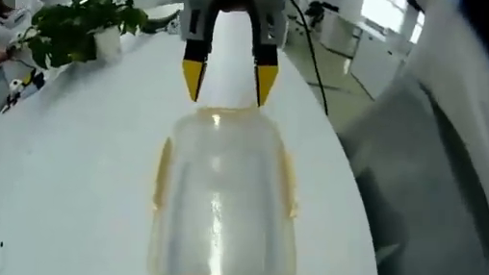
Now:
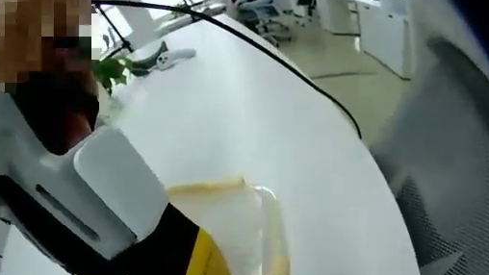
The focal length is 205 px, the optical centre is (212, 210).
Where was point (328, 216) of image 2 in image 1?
[304, 163]
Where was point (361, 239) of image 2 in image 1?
[326, 184]
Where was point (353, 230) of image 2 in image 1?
[321, 176]
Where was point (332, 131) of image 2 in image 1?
[312, 115]
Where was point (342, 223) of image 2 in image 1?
[313, 170]
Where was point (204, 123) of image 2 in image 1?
[213, 82]
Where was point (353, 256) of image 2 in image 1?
[320, 192]
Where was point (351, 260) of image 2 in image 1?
[319, 194]
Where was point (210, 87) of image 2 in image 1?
[219, 58]
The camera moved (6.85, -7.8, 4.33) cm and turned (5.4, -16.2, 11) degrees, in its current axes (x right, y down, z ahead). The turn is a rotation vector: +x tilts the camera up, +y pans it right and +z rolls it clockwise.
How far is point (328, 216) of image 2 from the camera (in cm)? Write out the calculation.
Same point in image 1: (304, 163)
Lens distortion: too large to triangulate
Depth ≈ 17.8 cm
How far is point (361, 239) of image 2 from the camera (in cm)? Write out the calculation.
Same point in image 1: (326, 184)
Lens distortion: too large to triangulate
Depth ≈ 15.5 cm
